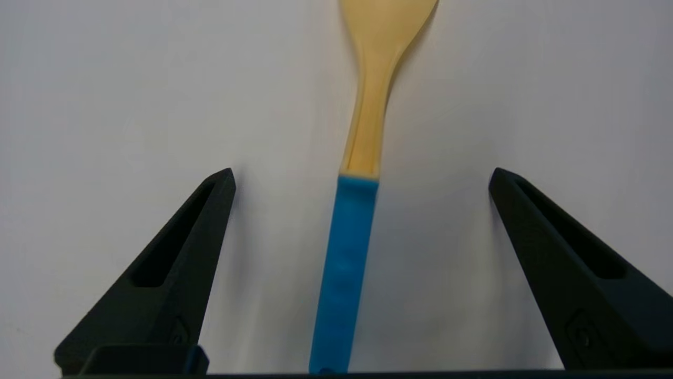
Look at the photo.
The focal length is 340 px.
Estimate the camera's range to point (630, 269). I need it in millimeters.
The camera is 76 millimeters from point (630, 269).

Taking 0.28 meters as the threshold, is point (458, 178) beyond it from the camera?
No.

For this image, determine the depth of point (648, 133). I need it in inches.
Close to 5.2 inches.

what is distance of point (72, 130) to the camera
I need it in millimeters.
Maybe 139 millimeters.

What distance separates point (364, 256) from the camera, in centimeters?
Point (364, 256) sits about 12.1 centimeters away.

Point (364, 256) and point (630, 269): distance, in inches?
Best guess: 2.9 inches.

